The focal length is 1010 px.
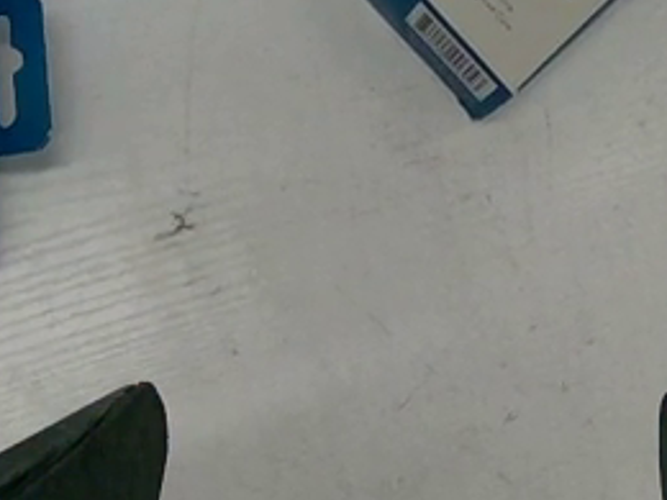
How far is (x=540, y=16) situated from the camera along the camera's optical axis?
1.110 feet

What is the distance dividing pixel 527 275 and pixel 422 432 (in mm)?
69

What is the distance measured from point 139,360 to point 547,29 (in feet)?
0.57

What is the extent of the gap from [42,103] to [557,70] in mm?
183

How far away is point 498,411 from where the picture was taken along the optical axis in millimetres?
352

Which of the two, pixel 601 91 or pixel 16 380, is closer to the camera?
pixel 16 380

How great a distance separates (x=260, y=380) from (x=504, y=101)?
0.408 feet

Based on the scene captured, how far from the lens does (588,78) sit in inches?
14.86

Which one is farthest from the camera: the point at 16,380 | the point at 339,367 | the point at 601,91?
the point at 601,91

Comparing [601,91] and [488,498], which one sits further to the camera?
[601,91]

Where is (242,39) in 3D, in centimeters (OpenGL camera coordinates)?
(-3.0, 7.1, -35.1)

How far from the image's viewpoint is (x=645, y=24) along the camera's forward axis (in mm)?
386

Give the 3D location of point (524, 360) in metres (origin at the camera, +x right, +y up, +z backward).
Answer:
(0.069, -0.040, -0.357)

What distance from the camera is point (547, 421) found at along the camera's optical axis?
0.36 meters

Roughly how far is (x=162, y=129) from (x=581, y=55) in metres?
0.16

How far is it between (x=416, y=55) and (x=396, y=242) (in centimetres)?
6.8

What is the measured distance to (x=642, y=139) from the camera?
1.243ft

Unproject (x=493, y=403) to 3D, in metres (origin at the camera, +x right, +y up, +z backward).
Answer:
(0.057, -0.054, -0.352)

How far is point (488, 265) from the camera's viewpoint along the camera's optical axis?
359 millimetres

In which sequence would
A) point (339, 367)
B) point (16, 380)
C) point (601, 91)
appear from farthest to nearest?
1. point (601, 91)
2. point (339, 367)
3. point (16, 380)

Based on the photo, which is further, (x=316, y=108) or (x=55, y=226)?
(x=316, y=108)

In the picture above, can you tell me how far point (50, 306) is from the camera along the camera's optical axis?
326mm

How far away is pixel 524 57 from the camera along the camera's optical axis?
33.5cm
